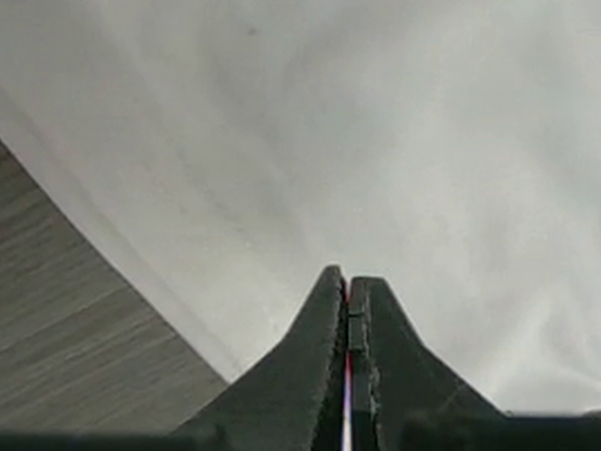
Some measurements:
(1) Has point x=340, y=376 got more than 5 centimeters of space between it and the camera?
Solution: yes
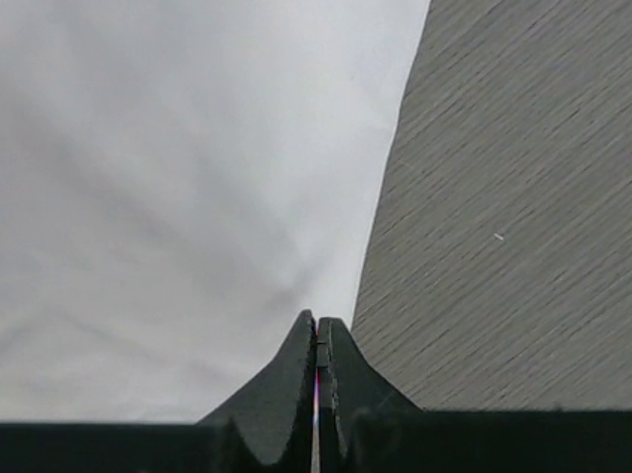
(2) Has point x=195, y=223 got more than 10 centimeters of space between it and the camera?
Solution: yes
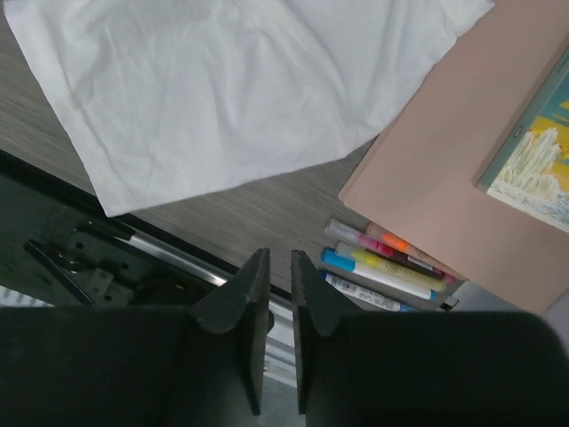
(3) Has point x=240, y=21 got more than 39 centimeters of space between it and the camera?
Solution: no
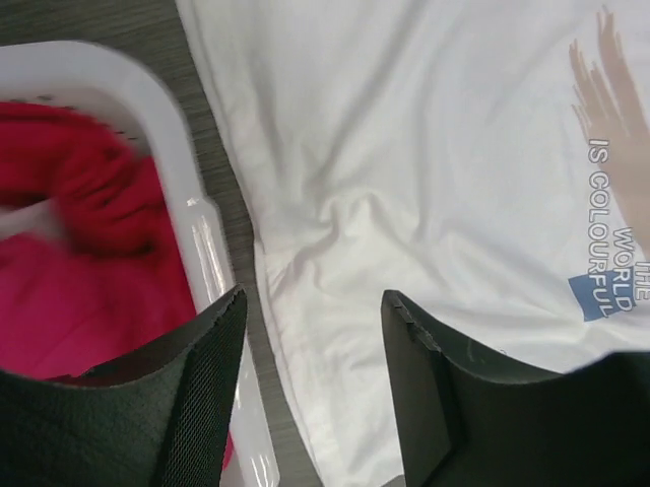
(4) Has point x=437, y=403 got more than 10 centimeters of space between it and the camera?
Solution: no
